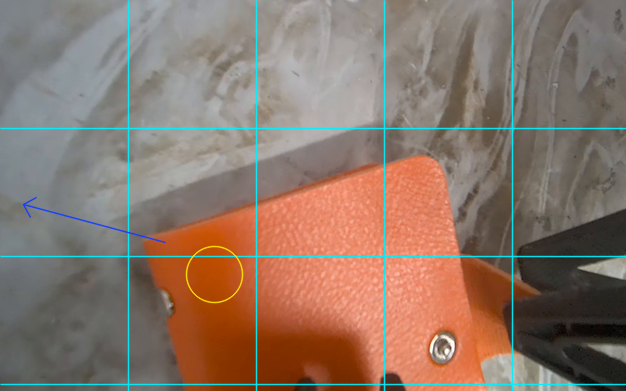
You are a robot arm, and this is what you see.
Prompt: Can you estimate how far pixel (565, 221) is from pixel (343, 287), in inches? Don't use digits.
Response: Four inches.

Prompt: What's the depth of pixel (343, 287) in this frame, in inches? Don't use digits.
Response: Four inches.

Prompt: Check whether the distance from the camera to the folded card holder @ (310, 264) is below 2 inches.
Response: No.

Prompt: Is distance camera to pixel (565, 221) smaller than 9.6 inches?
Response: Yes.

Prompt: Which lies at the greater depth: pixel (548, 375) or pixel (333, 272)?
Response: Pixel (548, 375).

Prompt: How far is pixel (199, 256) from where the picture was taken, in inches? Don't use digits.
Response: Four inches.

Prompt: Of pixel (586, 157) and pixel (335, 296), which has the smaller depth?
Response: Pixel (335, 296).

